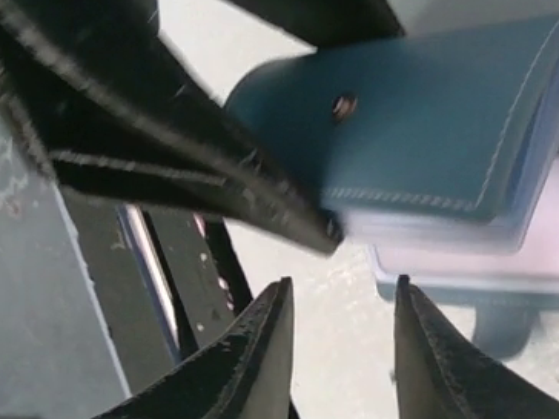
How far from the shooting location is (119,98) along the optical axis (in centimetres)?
13.7

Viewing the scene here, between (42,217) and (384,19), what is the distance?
326 millimetres

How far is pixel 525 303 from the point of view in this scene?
204mm

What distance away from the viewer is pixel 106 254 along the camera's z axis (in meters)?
0.395

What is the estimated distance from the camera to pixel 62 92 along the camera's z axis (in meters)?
0.161

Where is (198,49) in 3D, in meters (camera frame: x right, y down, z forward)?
(-0.036, -0.074, 0.313)

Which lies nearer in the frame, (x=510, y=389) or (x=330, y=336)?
(x=510, y=389)

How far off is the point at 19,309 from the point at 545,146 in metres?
0.451

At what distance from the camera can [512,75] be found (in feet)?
0.464

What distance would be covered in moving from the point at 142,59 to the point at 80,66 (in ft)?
0.048

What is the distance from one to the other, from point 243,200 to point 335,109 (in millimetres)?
34

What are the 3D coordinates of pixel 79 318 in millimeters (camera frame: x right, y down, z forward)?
(-126, 70, 436)

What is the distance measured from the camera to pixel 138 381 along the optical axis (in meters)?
0.392

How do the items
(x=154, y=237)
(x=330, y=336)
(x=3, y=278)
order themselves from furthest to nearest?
(x=3, y=278)
(x=154, y=237)
(x=330, y=336)

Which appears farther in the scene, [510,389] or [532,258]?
[532,258]

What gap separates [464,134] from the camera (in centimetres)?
14.2

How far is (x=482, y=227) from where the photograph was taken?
0.131m

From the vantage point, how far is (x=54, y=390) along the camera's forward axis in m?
0.483

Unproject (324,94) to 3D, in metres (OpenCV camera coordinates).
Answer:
(0.013, -0.031, 0.179)

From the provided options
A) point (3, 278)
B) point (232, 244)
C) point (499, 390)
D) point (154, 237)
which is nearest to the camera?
point (499, 390)

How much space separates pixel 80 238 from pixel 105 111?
26.3cm

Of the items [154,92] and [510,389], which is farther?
[154,92]
